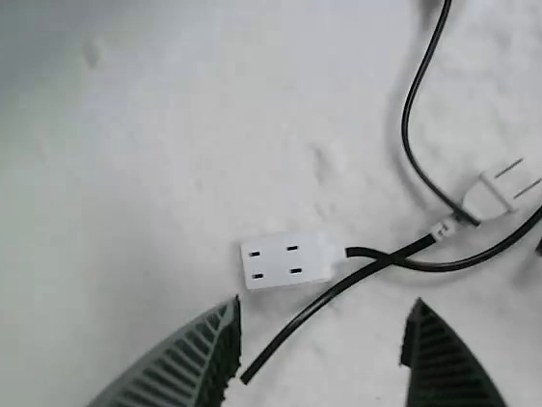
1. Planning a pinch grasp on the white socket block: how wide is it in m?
~0.027 m.
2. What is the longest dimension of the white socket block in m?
~0.056 m.
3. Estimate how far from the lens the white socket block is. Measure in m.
~0.228 m.
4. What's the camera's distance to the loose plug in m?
~0.210 m.
